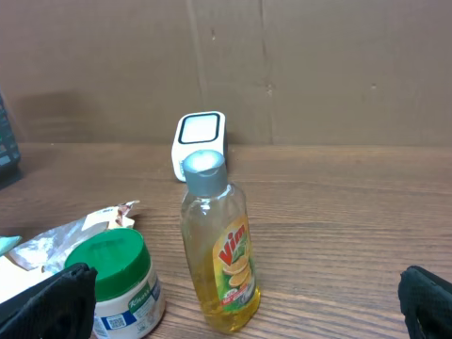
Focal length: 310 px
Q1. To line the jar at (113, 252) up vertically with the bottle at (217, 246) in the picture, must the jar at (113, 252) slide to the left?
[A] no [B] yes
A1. A

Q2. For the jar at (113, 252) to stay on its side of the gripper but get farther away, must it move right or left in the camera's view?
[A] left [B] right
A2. A

